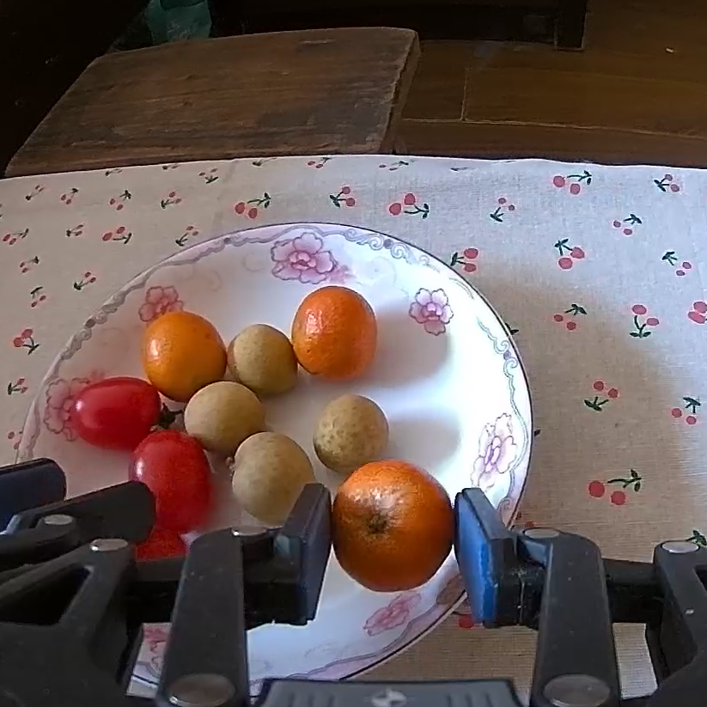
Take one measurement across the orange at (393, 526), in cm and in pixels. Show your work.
Physical span ~ 3.0 cm
Opposite edges: (391, 459), (395, 591)
Span in pixels = sqrt((395 - 391)**2 + (591 - 459)**2) = 132 px
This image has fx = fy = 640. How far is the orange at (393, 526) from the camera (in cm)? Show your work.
Distance from the camera = focal length * physical span / span in pixels = 640 * 3.0 / 132 = 14.5 cm
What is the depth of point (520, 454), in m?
0.188
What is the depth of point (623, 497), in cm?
20.9
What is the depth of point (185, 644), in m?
0.065
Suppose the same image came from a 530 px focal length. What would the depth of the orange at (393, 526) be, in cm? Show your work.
Distance from the camera = focal length * physical span / span in pixels = 530 * 3.0 / 132 = 12.0 cm
